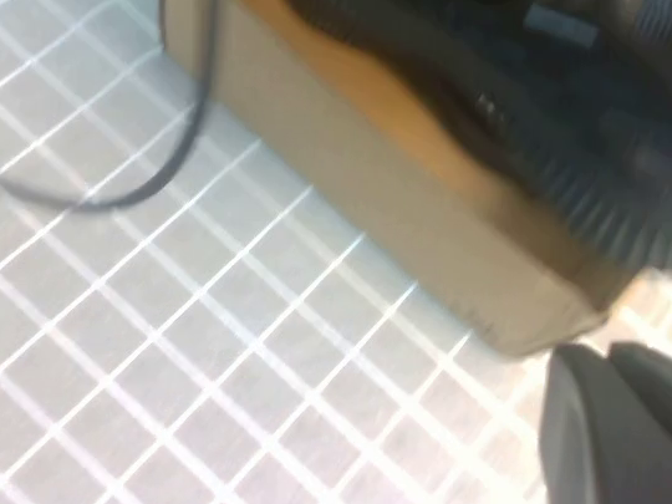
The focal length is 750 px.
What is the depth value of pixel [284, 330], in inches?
18.5 inches.
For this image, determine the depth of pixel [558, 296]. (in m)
0.385 meters.
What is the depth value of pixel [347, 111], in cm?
39.2 centimeters.
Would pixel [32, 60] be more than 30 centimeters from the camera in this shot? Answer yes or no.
Yes.
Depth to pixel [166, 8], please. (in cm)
46.0 centimeters.
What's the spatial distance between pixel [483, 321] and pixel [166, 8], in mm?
274 millimeters.
